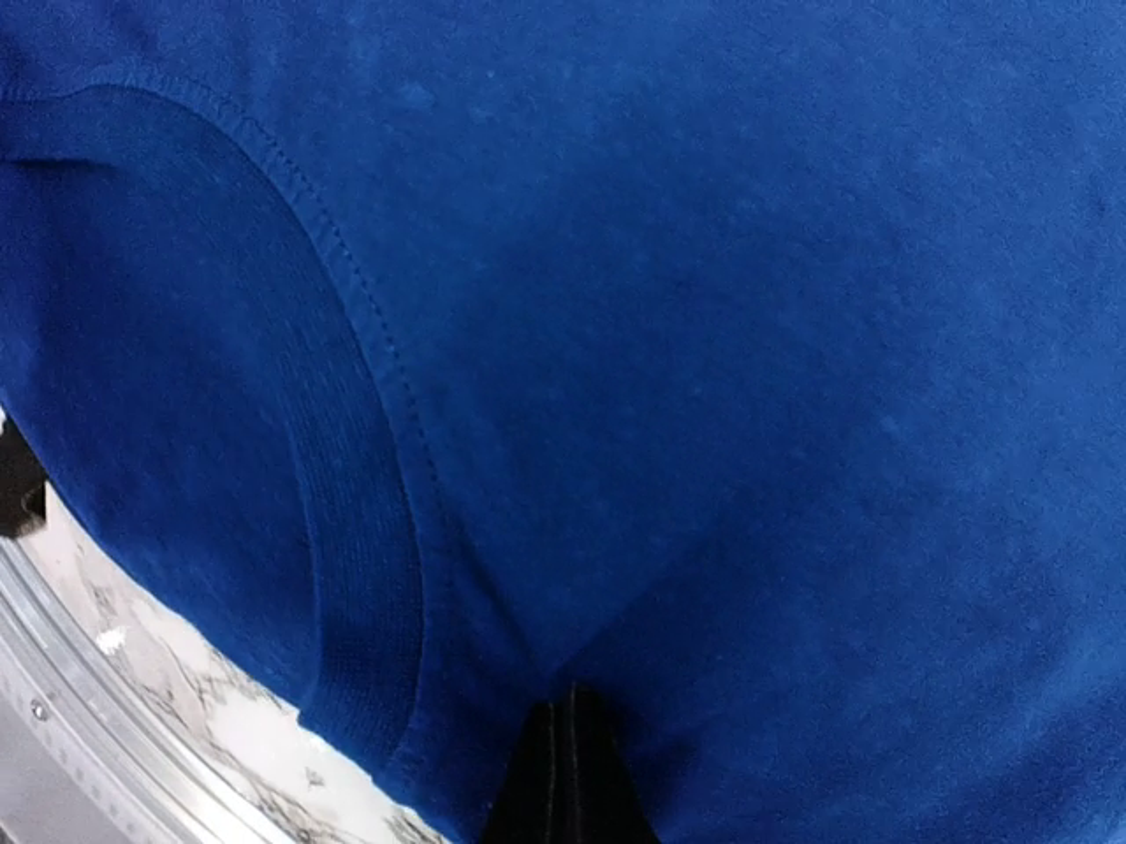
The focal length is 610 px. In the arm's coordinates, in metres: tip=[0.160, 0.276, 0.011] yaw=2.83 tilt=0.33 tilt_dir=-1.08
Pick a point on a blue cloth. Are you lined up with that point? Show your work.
Blue cloth: at (495, 352)
Going straight down, the gripper lands at: (557, 718)
Offset right in the image ≈ -0.008 m
Offset up in the image ≈ 0.061 m
Image right, in the arm's axes = (cos(yaw), sin(yaw)) = (cos(2.83), sin(2.83)) = (-0.952, 0.307)
Image up, in the arm's axes = (-sin(yaw), cos(yaw)) = (-0.307, -0.952)
Move = offset right · image right + offset up · image up = -0.008 · (-0.952, 0.307) + 0.061 · (-0.307, -0.952) = (-0.011, -0.061) m
New position = tip + move = (0.160, 0.276) + (-0.011, -0.061) = (0.149, 0.215) m
Length of the move = √((-0.011)² + (-0.061)²) = 0.062 m
Lined up (within 0.02 m)? 0.062 ≥ 0.02, so no
